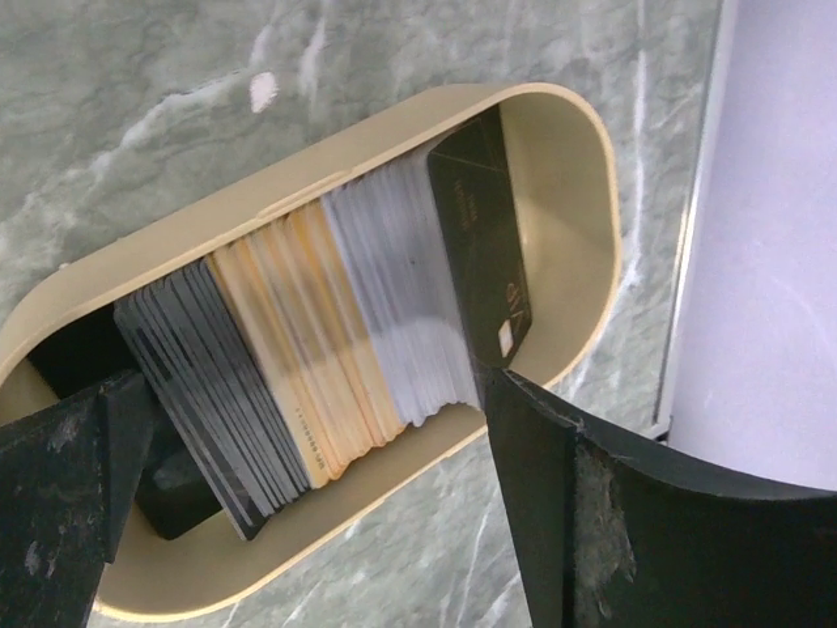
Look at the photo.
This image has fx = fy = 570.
How far apart sideways are the gripper tips and the beige tray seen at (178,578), and in what direction? 42 mm to the left.
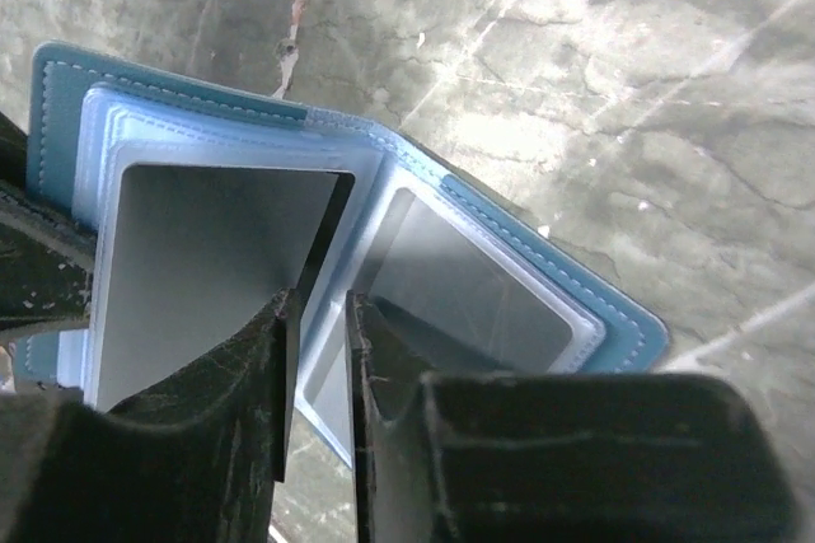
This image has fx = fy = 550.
How far apart sideways are the gripper tips and the card holder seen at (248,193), and in what direction? 16 mm to the left.
